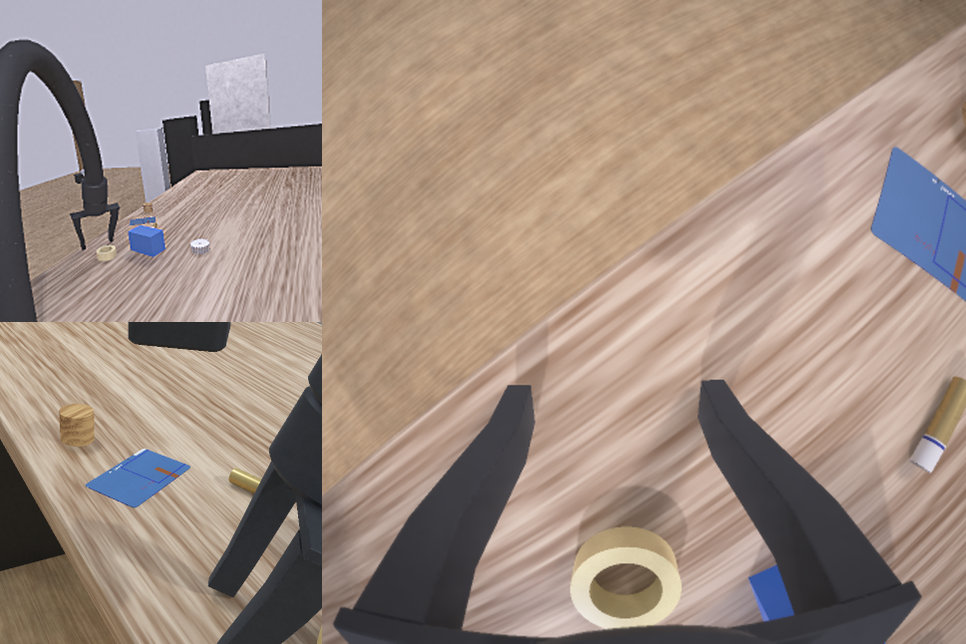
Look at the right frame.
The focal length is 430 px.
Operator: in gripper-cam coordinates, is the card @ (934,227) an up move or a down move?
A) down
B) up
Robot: B) up
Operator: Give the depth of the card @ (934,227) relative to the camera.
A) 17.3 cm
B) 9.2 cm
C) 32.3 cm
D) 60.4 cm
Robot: A) 17.3 cm
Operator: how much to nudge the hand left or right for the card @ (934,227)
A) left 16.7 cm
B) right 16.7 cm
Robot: B) right 16.7 cm
